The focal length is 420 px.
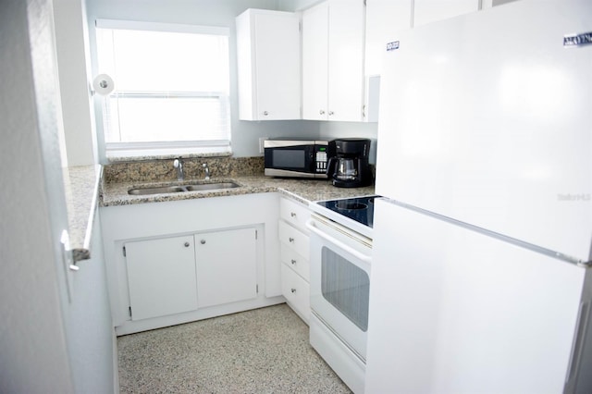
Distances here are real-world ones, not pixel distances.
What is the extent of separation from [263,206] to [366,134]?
87 cm

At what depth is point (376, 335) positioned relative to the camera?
1715 mm

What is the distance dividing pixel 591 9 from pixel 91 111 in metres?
2.30

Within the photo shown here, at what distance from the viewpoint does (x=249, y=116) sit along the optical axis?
122 inches

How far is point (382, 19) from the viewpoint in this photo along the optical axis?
2.22 metres

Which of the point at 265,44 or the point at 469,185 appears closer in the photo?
the point at 469,185

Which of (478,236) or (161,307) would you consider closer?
(478,236)

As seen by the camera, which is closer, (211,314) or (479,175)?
(479,175)

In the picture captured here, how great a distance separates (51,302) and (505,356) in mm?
1074

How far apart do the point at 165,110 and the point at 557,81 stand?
2.72m

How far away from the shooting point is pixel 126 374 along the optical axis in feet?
7.50

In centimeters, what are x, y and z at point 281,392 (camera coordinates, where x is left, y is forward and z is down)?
(7, 213, 98)

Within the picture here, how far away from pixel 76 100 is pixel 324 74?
1.50 m

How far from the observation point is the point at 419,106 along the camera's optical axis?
4.36 feet

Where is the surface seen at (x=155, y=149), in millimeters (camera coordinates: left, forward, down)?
(1048, 3170, -356)

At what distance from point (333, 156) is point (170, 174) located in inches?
48.7

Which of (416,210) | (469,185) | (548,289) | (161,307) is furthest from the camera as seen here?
(161,307)

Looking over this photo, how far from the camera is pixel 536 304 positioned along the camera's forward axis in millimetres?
1020

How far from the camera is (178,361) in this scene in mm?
2400

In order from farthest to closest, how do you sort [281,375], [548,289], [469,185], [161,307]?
[161,307], [281,375], [469,185], [548,289]

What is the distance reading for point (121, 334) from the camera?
2.66 m

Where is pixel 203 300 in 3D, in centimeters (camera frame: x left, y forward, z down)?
(62, 280, 68)

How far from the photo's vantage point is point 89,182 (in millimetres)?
1706
